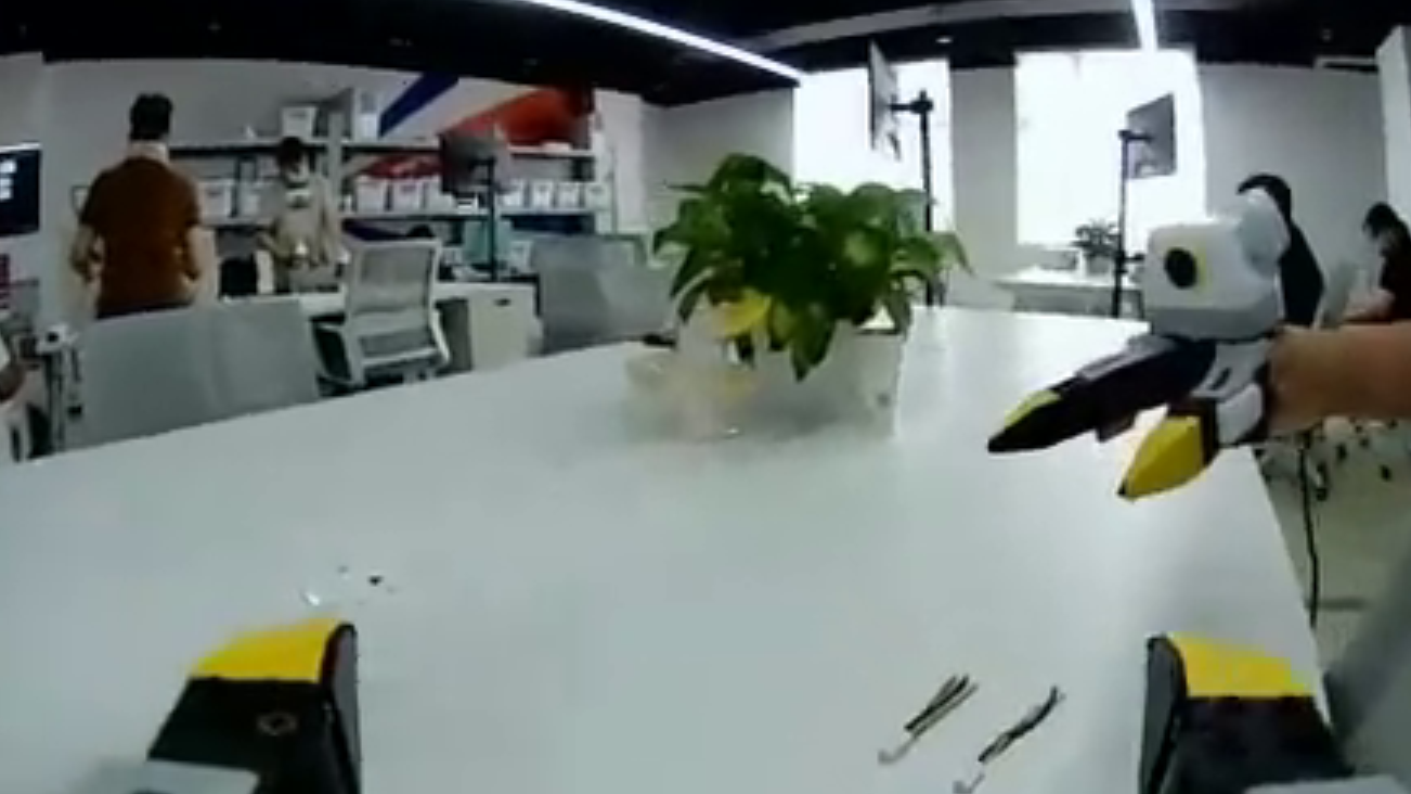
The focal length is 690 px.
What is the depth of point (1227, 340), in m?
0.306
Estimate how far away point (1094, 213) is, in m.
4.990
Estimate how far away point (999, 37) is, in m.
5.392
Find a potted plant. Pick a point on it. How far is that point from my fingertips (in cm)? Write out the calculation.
Where the fingertips would meet: pixel (747, 586), depth ≈ 12.4 cm
Potted plant: pixel (811, 274), depth ≈ 78.3 cm
Forward = object depth − fingertip depth = 78.3 − 12.4 = 65.9 cm
Right of the fingertips ≈ 5.9 cm
Down from the fingertips ≈ -10.4 cm
Straight-line distance = √(forward² + right² + down²) = √(65.9² + 5.9² + (-10.4)²) = 67.0 cm
